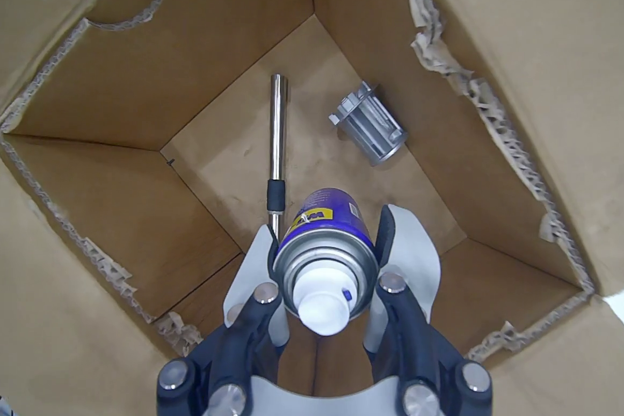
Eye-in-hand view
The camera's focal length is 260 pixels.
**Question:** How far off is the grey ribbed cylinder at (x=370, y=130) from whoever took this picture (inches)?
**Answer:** 9.5 inches

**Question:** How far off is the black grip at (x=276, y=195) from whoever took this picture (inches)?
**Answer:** 10.7 inches

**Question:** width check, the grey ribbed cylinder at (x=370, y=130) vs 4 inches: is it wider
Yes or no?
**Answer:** no

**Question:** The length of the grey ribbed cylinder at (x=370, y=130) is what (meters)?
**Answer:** 0.069 meters

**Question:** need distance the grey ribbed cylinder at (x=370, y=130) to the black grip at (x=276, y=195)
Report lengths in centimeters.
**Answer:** 11.5 centimeters

